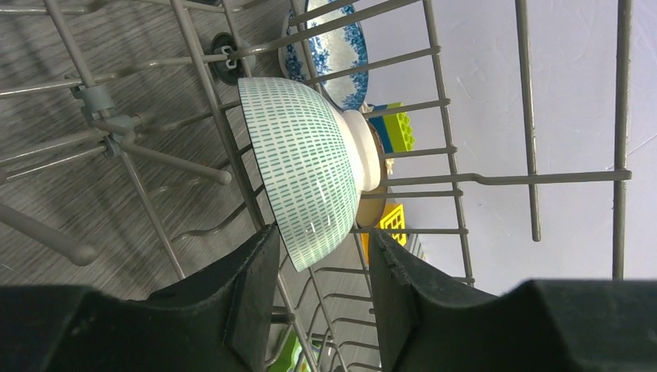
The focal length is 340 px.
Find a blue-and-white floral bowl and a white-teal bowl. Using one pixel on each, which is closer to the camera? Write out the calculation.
Blue-and-white floral bowl: pixel (338, 49), depth: about 36.3 cm
White-teal bowl: pixel (313, 142), depth: about 15.6 cm
Compare the depths: 15.6 < 36.3
Closer: white-teal bowl
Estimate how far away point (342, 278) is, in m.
0.417
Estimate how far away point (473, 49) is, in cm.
43.4
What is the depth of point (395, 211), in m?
0.502
